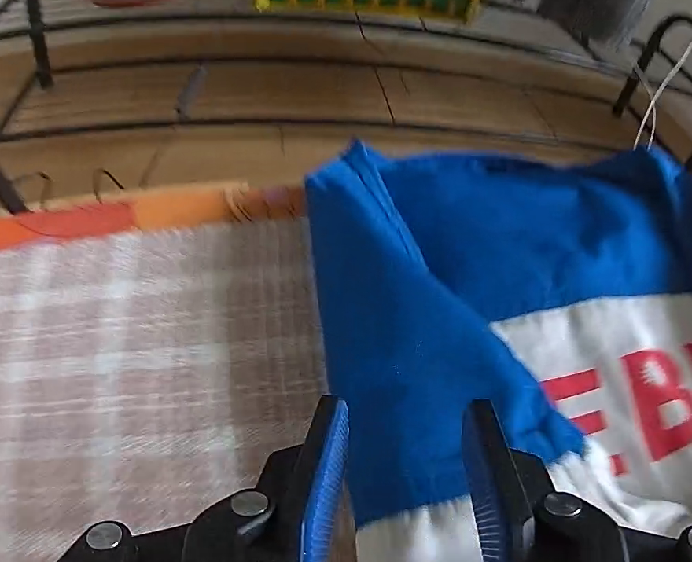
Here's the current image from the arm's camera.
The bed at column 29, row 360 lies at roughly 0.177 m from the camera.
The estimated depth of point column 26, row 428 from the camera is 0.159 m.
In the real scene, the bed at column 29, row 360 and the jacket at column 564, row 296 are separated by 0.249 m, point to point.
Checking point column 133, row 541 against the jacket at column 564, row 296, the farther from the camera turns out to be the jacket at column 564, row 296.
